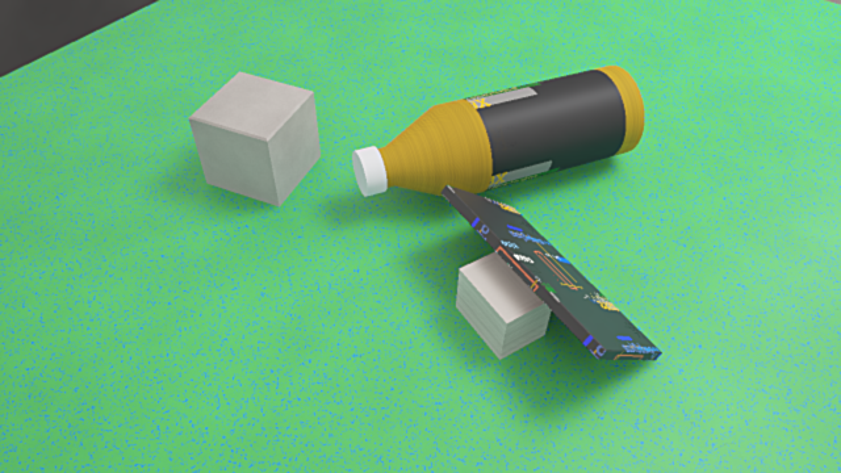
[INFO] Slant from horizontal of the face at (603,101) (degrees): 34
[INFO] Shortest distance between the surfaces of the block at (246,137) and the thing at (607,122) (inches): 1.6
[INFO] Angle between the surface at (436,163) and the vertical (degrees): 26
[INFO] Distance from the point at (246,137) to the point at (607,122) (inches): 9.2
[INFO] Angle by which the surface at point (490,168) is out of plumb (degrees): 9
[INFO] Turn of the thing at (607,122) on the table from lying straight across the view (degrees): 22
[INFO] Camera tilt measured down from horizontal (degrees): 47
